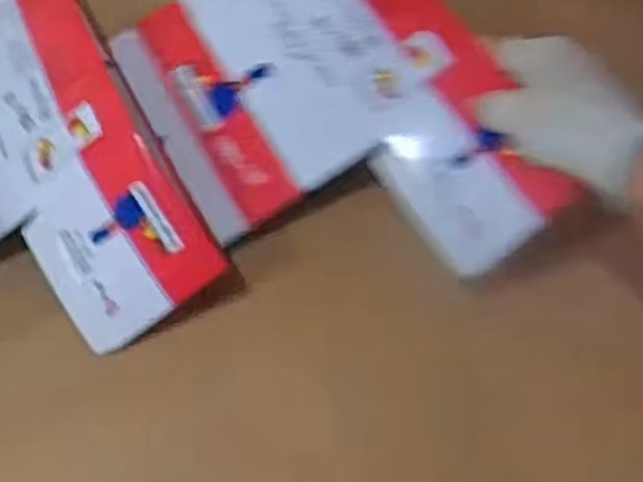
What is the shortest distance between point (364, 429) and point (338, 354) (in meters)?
0.049

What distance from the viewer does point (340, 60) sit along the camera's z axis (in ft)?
2.023

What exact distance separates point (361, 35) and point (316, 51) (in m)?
0.035

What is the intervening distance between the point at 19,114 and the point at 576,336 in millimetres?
428

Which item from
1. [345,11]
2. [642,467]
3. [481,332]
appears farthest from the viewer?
[345,11]

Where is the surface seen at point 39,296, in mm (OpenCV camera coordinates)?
(-196, 39, 574)

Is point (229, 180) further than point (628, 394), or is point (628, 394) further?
point (229, 180)

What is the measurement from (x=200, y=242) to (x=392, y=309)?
0.440 feet

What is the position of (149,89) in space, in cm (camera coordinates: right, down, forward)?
(-13.7, -12.0, 65.6)

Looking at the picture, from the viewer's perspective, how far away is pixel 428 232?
1.865 feet

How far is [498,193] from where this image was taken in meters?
0.553

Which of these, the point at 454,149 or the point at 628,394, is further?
the point at 454,149

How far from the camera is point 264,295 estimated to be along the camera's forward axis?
0.577 metres

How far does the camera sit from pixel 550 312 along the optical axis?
542mm

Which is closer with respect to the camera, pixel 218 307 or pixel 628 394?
pixel 628 394

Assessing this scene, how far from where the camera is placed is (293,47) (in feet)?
2.064

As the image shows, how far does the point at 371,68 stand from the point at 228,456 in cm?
28.7

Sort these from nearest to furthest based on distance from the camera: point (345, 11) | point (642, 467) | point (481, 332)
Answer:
1. point (642, 467)
2. point (481, 332)
3. point (345, 11)

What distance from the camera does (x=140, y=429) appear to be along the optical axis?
545 mm

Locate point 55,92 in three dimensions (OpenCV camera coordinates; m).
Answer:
(-0.200, -0.112, 0.617)

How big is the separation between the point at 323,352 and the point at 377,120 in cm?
16.6

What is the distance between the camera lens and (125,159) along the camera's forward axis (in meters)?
0.575

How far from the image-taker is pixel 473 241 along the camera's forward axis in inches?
21.96
